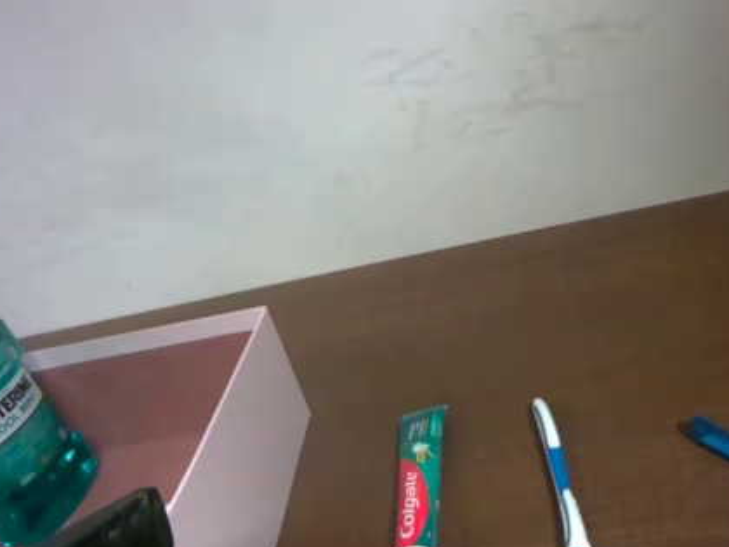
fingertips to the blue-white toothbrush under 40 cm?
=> Yes.
